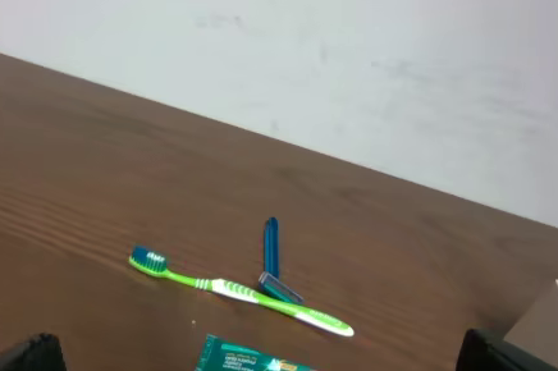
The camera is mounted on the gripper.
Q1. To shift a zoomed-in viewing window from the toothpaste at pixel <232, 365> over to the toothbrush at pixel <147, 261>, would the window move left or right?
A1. left

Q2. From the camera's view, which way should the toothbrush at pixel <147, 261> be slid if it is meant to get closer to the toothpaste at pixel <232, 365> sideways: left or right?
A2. right

